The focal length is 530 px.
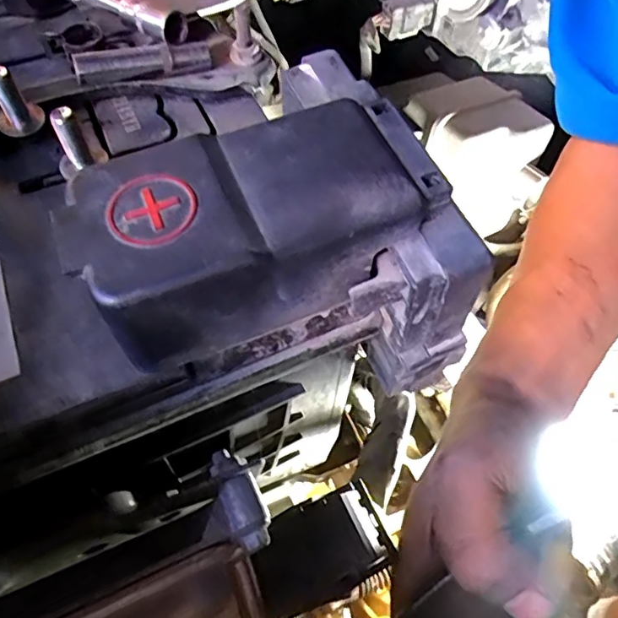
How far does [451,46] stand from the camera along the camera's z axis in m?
0.452

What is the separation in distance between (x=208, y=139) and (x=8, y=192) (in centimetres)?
8.5

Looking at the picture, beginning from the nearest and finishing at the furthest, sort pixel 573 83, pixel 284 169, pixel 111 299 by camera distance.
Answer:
pixel 111 299
pixel 284 169
pixel 573 83

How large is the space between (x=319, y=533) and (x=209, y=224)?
128mm

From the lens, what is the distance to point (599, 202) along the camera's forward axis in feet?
0.982

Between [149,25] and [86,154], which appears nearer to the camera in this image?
[86,154]

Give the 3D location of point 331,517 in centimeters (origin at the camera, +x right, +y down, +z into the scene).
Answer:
(0.8, 7.7, 20.0)

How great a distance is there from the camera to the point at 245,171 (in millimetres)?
136

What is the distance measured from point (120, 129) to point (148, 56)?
3.0 centimetres

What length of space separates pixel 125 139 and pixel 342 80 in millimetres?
84

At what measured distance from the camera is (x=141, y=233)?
0.401 feet

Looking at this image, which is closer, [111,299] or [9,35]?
[111,299]

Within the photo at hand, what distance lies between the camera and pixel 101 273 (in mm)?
117

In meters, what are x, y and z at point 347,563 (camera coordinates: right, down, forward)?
(0.014, 0.091, 0.194)

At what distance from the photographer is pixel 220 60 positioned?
0.216m

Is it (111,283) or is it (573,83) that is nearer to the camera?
(111,283)

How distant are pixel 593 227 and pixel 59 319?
0.273 m

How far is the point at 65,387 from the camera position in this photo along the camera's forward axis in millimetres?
143

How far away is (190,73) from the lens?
0.678 feet

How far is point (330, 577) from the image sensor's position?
0.191 metres

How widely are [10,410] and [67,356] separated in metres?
0.020

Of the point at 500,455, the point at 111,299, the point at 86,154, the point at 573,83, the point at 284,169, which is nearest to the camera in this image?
the point at 111,299

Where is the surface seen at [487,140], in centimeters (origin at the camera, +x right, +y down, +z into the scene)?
(15.5, -14.6, 46.1)
